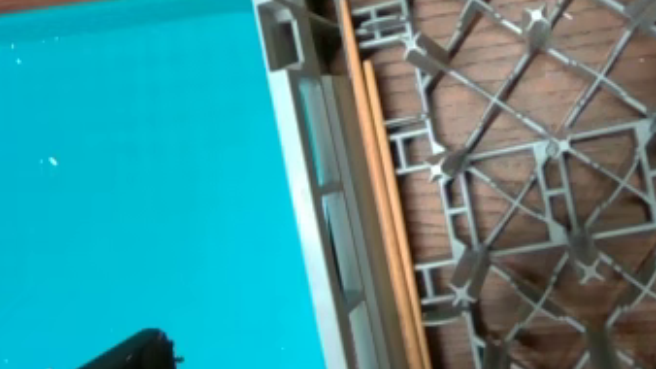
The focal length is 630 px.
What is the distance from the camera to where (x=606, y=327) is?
0.313m

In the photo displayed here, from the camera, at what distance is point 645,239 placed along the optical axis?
1.005ft

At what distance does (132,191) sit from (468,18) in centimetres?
23.1

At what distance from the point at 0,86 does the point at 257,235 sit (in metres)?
0.201

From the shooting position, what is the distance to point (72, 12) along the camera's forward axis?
40.6cm

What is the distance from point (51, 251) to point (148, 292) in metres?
0.073

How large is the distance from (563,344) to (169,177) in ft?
0.818

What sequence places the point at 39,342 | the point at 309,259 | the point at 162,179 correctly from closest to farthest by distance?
the point at 309,259
the point at 162,179
the point at 39,342

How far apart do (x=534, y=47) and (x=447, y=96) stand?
5.3 centimetres

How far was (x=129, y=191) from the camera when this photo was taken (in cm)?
41.2

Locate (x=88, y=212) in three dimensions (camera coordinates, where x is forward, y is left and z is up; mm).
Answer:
(422, 148, -17)

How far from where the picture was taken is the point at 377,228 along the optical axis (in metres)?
0.326

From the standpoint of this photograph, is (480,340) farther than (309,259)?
Yes

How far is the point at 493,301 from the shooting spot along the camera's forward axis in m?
0.338

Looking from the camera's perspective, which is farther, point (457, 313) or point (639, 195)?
point (457, 313)

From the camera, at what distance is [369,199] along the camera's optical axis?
0.323 metres

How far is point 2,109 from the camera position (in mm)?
438

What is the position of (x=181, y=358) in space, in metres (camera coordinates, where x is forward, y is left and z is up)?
(0.406, 0.086, -0.104)

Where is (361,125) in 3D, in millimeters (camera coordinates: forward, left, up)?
(329, -19, 31)

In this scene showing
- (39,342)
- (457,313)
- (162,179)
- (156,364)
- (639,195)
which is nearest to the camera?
(156,364)

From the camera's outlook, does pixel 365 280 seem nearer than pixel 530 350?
Yes

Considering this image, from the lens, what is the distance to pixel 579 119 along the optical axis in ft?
1.030

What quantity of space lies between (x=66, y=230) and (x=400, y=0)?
0.257 meters
